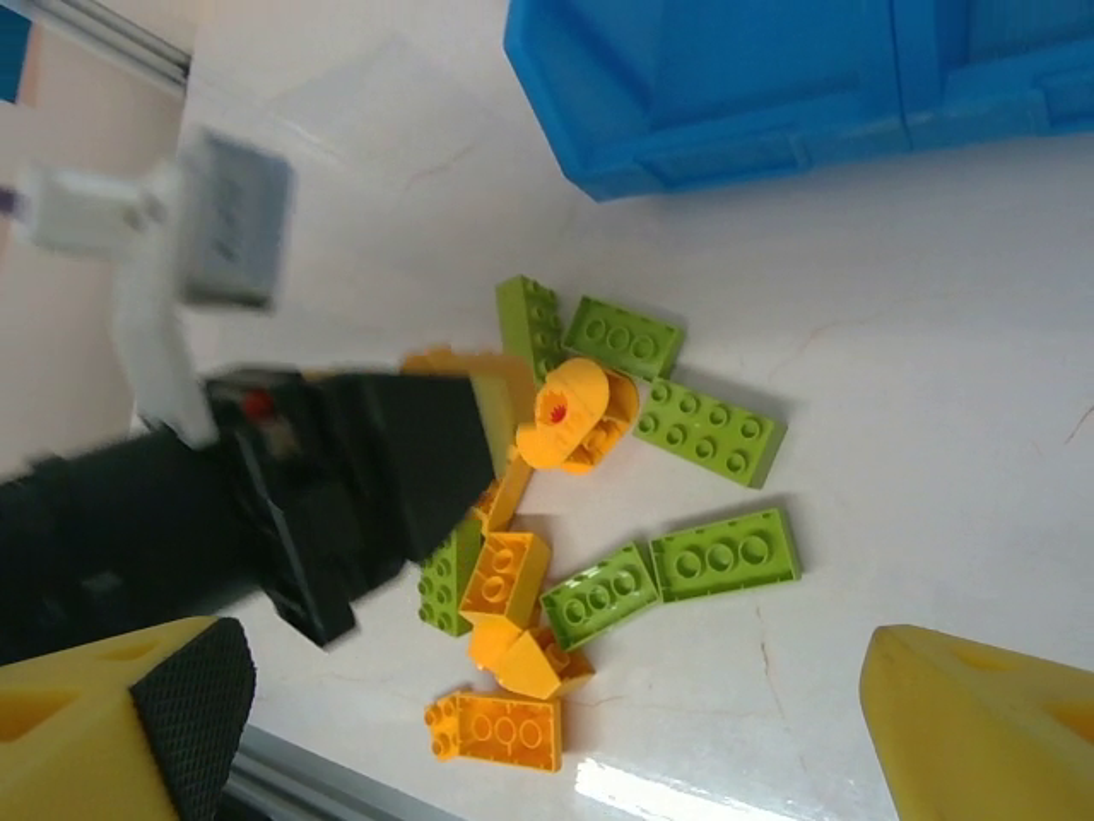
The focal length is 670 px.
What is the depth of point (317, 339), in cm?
53.1
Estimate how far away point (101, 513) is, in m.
0.155
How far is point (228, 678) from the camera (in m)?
0.089
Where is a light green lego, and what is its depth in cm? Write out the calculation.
Pixel: (727, 440)
Edge pixels: (645, 405), (773, 458)
Span in the image = √((773 − 645)² + (458 − 405)²) = 139 px
Actual span ≈ 6.4 cm
Distance = focal length × actual span / span in the image = 670 × 6.4 / 139 = 30.8 cm
